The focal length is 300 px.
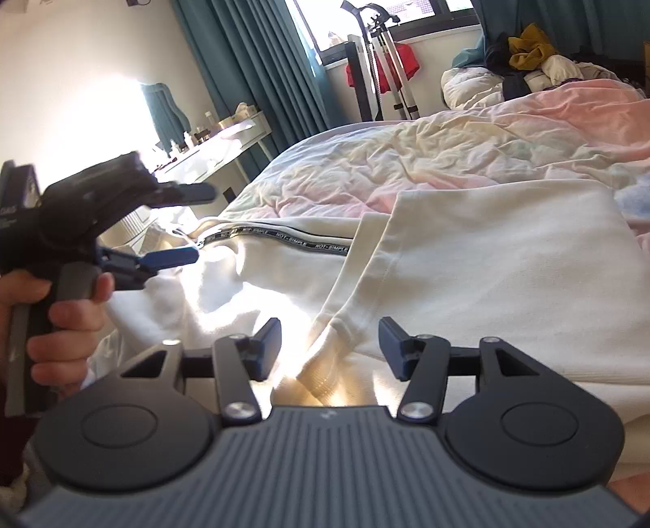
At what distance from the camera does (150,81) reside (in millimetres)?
1439

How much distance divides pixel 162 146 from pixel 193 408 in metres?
1.901

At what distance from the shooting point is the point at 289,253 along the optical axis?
383 mm

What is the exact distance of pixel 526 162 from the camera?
15.22 inches

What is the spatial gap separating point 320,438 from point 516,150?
518 mm

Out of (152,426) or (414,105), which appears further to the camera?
(414,105)

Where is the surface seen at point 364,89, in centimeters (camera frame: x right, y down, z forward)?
(11.6, -56.7, 93.6)

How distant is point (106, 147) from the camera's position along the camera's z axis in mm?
1233

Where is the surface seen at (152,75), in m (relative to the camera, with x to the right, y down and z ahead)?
(-1.147, -1.143, 1.447)

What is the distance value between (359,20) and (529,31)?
79.7cm

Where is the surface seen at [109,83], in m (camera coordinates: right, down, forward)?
(-1.298, -0.992, 1.193)

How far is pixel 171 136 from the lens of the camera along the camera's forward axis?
1.583 m

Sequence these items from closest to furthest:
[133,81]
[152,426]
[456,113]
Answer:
[152,426] < [456,113] < [133,81]

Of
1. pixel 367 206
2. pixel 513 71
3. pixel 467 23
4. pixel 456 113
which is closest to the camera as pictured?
pixel 367 206

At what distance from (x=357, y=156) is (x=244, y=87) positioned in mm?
1653

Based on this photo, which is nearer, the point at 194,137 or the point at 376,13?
the point at 376,13

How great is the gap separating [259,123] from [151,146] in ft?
2.275

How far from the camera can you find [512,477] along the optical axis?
3.4cm

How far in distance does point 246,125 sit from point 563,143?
159.4 cm

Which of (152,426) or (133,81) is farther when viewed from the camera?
(133,81)

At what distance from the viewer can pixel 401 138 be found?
59.0cm

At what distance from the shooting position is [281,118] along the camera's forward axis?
1.849m

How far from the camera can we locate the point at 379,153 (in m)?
0.576
